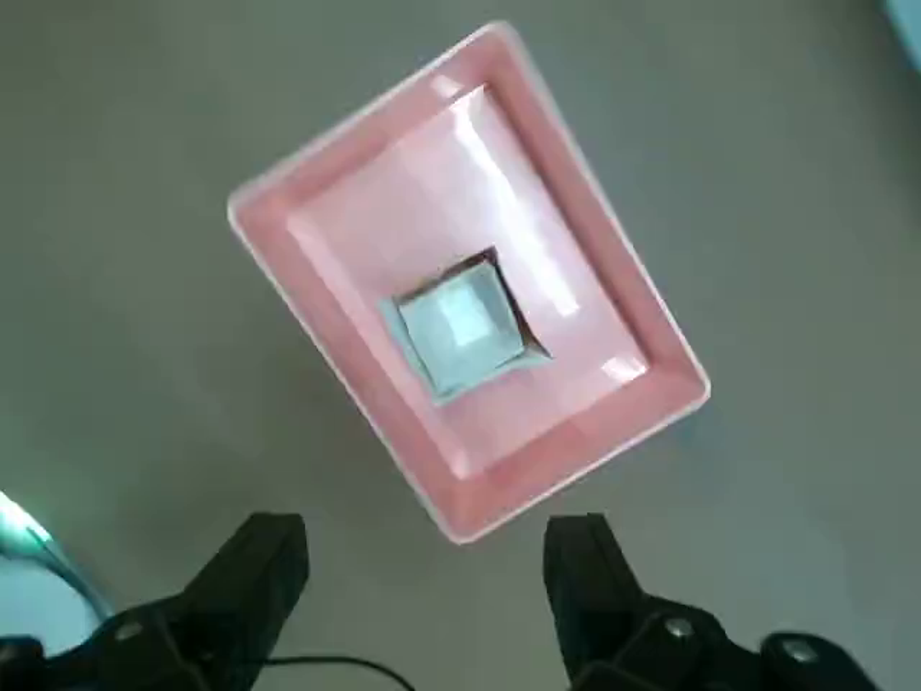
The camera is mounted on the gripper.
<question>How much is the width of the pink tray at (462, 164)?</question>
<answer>23.9 centimetres</answer>
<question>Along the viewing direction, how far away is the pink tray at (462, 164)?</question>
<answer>49.2 centimetres</answer>
